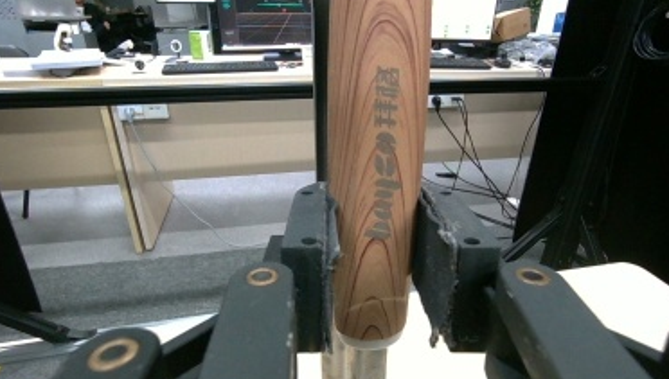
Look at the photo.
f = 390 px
How far is the surface at [274, 166] away from the surface at [6, 363]?
104 centimeters.
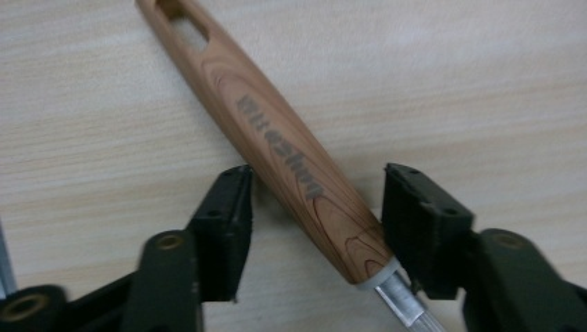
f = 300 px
How far is the surface at [224, 274] away from the surface at [562, 248]?
14 centimeters.
